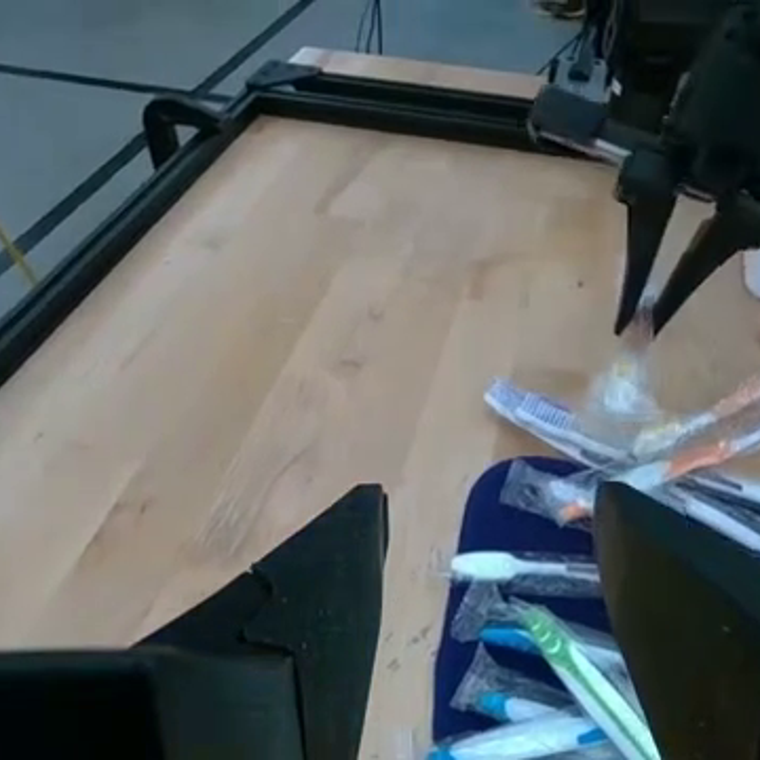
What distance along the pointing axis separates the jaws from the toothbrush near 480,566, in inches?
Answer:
7.0
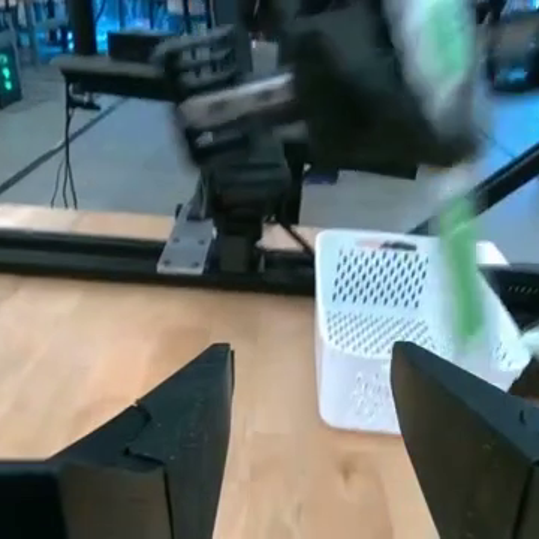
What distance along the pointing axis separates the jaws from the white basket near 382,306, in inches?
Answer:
14.8
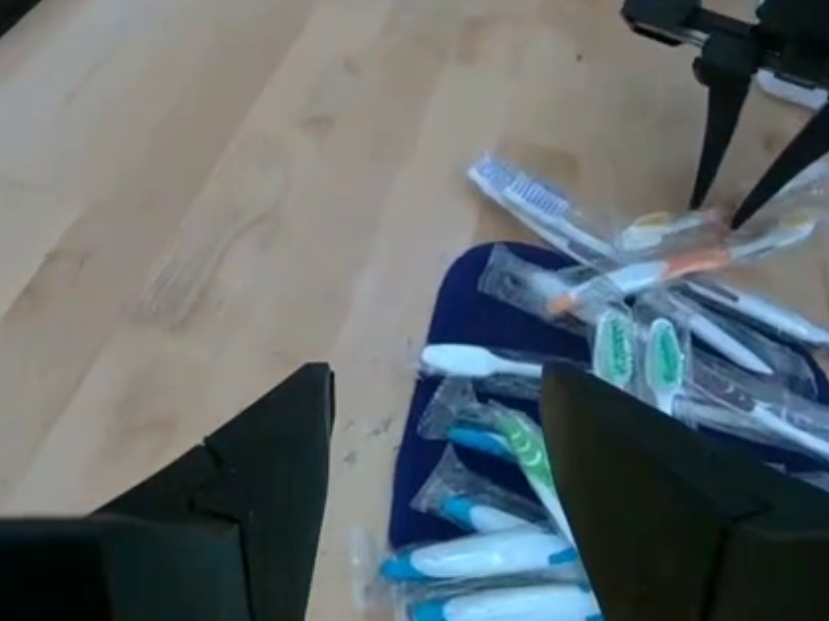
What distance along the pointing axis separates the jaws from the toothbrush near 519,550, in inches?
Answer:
3.4
